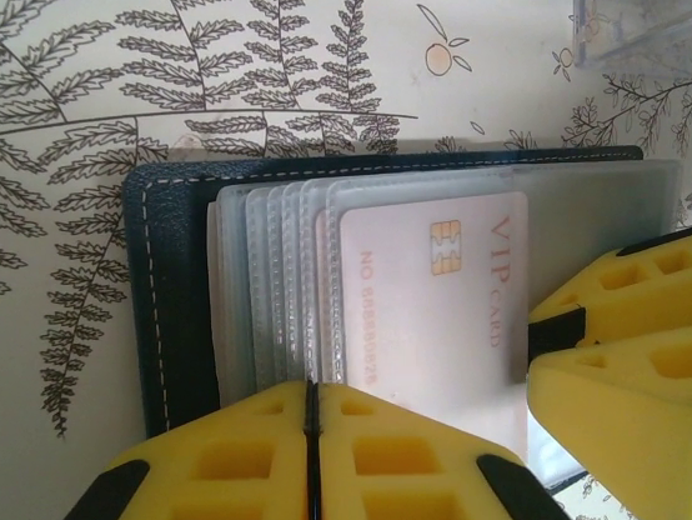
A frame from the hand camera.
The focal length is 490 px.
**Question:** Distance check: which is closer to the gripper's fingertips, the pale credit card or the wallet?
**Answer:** The pale credit card.

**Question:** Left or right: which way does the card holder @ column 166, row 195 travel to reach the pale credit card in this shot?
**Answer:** Right.

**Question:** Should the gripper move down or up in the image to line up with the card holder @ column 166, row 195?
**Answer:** Up.

